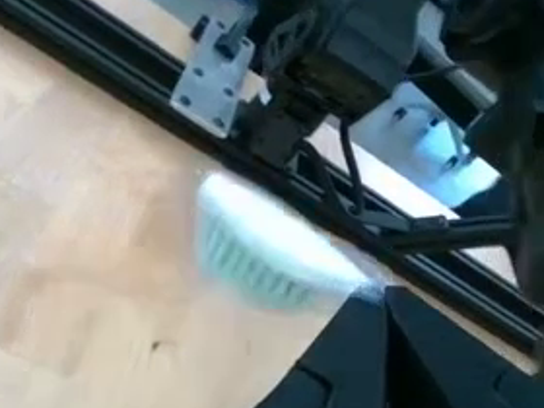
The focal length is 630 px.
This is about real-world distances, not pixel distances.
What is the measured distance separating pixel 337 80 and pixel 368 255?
167 mm

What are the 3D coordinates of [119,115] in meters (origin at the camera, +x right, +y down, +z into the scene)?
(-0.110, -0.064, 0.467)

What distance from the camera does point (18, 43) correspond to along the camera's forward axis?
451 mm

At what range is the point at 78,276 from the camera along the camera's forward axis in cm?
35.0

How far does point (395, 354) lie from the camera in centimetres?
8.6

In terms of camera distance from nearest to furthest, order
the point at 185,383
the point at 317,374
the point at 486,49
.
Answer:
the point at 317,374
the point at 486,49
the point at 185,383

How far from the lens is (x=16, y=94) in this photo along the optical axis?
0.417 meters

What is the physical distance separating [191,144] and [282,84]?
0.281 ft

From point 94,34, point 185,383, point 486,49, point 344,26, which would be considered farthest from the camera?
point 94,34

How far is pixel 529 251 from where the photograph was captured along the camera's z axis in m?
0.190

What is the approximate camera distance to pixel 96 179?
40.7cm

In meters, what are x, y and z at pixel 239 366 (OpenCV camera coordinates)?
(-0.018, 0.095, 0.373)

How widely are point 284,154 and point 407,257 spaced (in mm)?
145

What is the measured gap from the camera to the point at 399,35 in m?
0.432

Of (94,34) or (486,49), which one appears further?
(94,34)

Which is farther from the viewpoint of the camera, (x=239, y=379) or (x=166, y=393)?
(x=239, y=379)

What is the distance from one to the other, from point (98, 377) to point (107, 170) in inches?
5.98

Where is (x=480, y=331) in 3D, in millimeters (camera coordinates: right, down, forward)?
(194, 118, 571)

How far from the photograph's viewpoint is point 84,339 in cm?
32.5

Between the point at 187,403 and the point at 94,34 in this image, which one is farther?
the point at 94,34

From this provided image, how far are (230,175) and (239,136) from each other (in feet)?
0.104

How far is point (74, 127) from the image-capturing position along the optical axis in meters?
0.429

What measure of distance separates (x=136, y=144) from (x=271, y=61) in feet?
0.379
